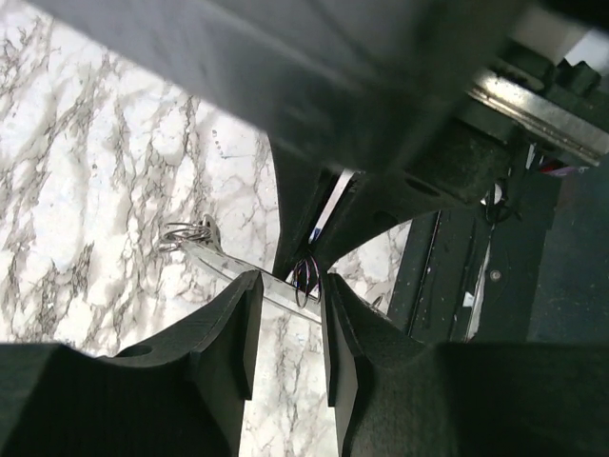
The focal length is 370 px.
Input: Depth to the surface at (x=282, y=234), please. [millimetres]
Output: 143
Input: What distance separates the surface at (x=107, y=179) from the camera in millimetres?
Output: 488
Input: Give me the depth of the surface at (x=415, y=211). [millimetres]
Output: 98
Input: Which one is closer to the lens, the surface at (x=95, y=292) or the surface at (x=30, y=38), in this image?
Output: surface at (x=95, y=292)
Input: From this vantage point, how far off is the surface at (x=492, y=310) in millimetres?
Output: 422
Input: Estimate how far the surface at (x=282, y=234) lies from the surface at (x=107, y=179) in the physical scene. [millimetres]
Output: 435
Input: Give me the range from the camera to the surface at (x=107, y=78). [millimetres]
Output: 517
